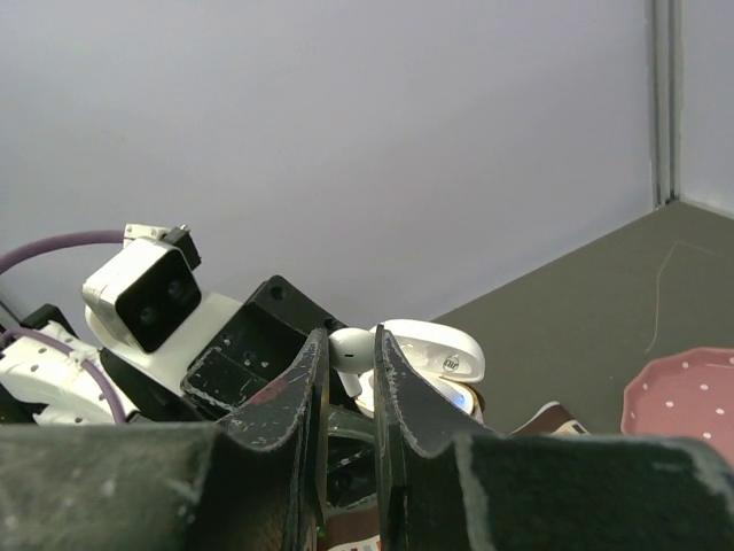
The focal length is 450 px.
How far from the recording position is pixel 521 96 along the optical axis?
2.146ft

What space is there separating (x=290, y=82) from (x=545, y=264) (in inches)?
19.16

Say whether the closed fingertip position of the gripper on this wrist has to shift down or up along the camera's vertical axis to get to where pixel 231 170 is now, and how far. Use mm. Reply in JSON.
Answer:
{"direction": "up", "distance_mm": 164}

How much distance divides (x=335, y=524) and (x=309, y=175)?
1.428 ft

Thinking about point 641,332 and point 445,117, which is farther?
point 445,117

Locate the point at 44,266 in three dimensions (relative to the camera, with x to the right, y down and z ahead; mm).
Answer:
(-424, -16, 584)

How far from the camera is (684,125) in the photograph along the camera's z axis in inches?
27.96

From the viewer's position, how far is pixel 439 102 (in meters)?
0.63

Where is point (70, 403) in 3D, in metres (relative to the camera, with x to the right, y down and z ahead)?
(-0.257, 0.108, 0.385)

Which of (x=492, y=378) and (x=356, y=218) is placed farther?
(x=356, y=218)

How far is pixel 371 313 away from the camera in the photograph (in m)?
0.75

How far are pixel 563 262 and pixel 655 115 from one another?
0.28 meters

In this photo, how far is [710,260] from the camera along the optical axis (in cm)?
61.6

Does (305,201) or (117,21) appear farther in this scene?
(305,201)

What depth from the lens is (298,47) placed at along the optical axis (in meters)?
0.55

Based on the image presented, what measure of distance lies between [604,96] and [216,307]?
27.64 inches

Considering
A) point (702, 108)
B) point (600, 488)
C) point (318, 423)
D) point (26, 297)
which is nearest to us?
point (600, 488)

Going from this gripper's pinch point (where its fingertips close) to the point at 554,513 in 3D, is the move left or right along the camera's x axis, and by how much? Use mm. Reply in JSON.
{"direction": "right", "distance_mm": 17}

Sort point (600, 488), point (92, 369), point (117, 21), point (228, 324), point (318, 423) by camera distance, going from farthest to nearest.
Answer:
1. point (117, 21)
2. point (92, 369)
3. point (228, 324)
4. point (318, 423)
5. point (600, 488)

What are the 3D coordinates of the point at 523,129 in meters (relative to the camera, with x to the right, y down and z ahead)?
(0.237, -0.227, 0.677)

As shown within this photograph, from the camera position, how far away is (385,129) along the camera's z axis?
0.62 m

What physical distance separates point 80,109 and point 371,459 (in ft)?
1.79

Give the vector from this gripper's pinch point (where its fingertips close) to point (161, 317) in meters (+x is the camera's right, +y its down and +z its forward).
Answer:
(-0.094, -0.002, 0.064)

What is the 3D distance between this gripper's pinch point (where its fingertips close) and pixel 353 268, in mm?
554

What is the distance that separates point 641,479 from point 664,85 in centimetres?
85.1

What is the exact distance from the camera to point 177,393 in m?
0.21

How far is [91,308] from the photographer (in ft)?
0.66
